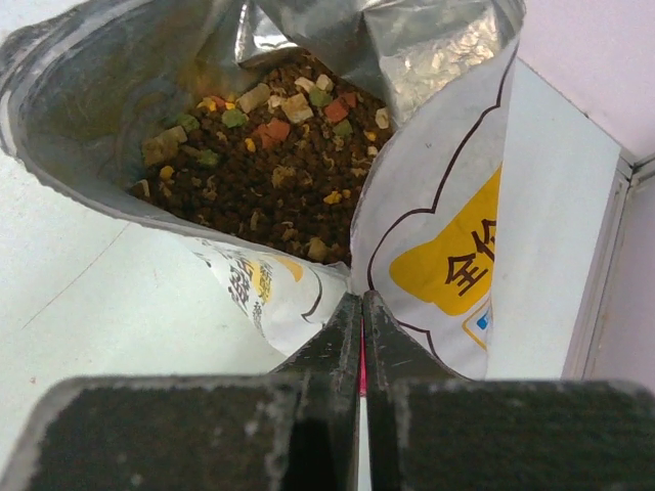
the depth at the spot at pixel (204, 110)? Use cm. 27.8
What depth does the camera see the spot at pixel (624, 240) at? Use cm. 59.2
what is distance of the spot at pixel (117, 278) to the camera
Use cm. 34.8
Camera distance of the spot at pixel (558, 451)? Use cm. 2.9
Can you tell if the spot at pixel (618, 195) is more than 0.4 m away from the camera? Yes
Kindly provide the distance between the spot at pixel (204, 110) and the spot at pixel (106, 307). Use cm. 16.7
